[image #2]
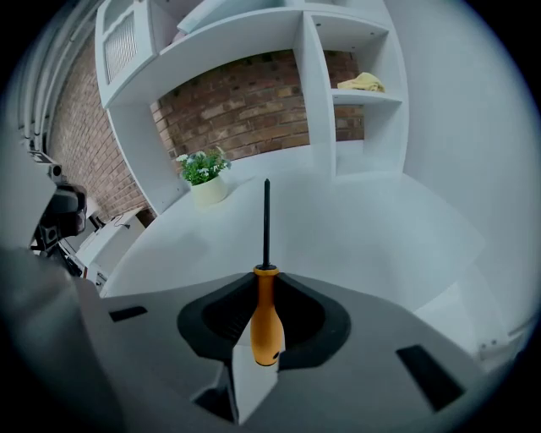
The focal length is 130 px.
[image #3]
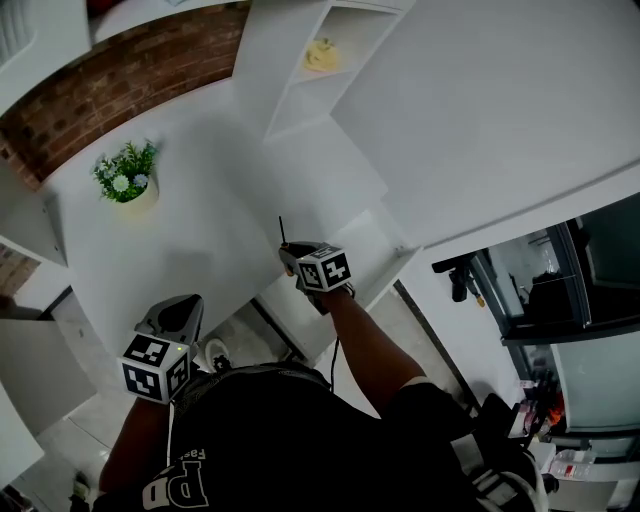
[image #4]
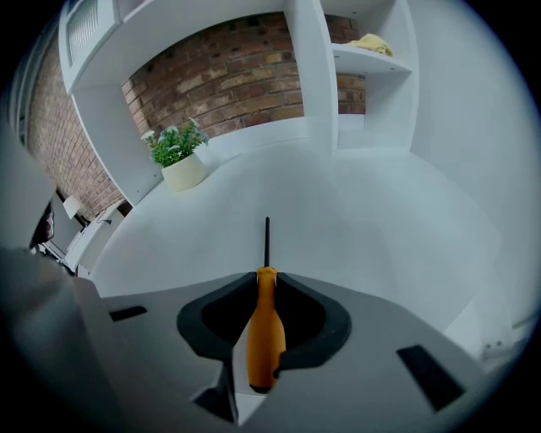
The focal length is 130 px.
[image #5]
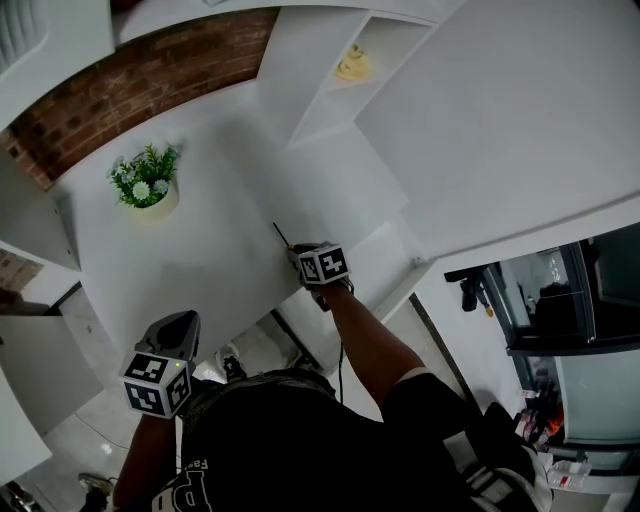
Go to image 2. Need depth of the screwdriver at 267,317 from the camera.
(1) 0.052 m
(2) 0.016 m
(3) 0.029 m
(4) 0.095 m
4

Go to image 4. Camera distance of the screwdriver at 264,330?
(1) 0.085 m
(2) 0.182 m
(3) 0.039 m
1

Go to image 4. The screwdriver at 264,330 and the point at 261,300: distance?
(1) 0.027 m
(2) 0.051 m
1

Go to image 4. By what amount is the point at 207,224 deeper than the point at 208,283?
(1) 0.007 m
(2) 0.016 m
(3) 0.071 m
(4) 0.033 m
3

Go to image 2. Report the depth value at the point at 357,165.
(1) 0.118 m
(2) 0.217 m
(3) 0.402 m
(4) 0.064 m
3

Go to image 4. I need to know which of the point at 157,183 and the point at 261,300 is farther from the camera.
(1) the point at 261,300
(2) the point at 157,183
2

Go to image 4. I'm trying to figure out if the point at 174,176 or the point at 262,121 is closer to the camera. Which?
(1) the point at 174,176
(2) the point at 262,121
1

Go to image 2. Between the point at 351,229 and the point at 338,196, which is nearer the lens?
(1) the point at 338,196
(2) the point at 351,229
2

